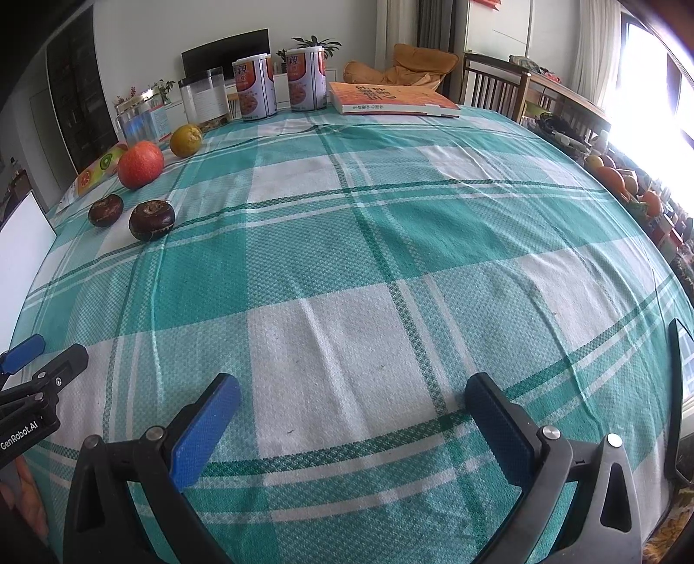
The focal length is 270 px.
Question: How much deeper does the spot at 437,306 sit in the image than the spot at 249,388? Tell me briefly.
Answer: 26 mm, approximately.

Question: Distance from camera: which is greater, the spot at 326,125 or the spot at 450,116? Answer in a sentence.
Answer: The more distant is the spot at 450,116.

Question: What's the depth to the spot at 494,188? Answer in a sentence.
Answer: The depth is 210 mm.

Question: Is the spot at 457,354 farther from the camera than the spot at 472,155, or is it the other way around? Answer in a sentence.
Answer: It would be the spot at 472,155.

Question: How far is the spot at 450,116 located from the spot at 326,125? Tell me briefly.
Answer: Somewhere around 220 mm.

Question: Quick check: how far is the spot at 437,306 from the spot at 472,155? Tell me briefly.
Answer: About 224 mm.

